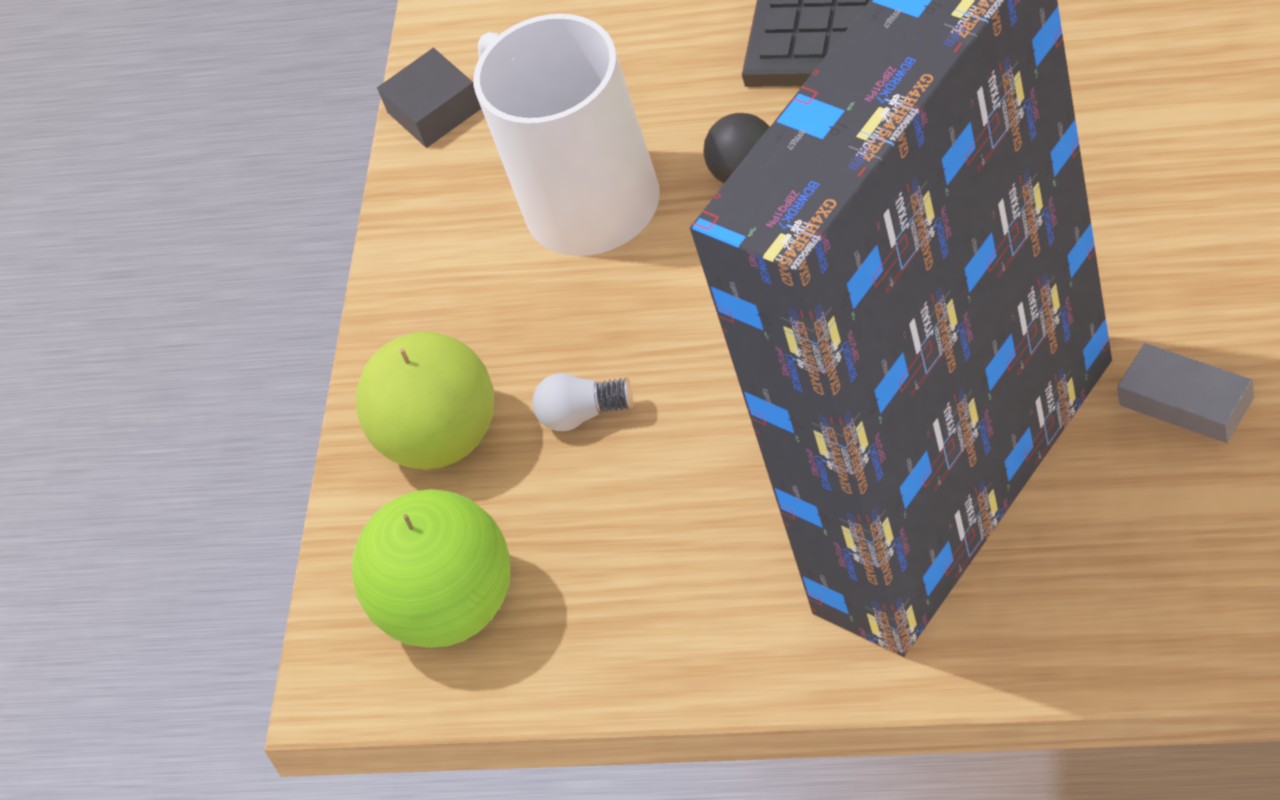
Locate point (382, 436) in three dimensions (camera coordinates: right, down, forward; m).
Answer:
(-0.128, 0.018, 1.488)

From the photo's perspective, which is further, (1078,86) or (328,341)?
(328,341)

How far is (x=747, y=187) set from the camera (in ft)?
3.937

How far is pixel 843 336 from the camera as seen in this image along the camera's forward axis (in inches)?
48.16

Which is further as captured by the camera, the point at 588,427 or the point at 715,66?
the point at 715,66

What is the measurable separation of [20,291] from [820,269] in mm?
1663

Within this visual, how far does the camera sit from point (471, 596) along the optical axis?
1.413 meters

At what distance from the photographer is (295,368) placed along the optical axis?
8.510 feet

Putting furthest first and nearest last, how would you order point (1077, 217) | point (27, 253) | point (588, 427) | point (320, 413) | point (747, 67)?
1. point (27, 253)
2. point (320, 413)
3. point (747, 67)
4. point (588, 427)
5. point (1077, 217)

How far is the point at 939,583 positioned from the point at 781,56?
14.13 inches

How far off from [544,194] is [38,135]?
54.97 inches

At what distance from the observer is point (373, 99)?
277.0 cm

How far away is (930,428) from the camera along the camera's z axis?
1326mm

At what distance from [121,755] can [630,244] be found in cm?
97.4

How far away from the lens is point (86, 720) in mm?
2418

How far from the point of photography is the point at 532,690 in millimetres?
1431

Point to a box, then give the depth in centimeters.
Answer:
(910, 297), 126.1 centimeters

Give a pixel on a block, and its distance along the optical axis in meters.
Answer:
(1185,392), 1.432 meters

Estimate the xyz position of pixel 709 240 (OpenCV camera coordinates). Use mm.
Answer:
(28, -64, 1193)
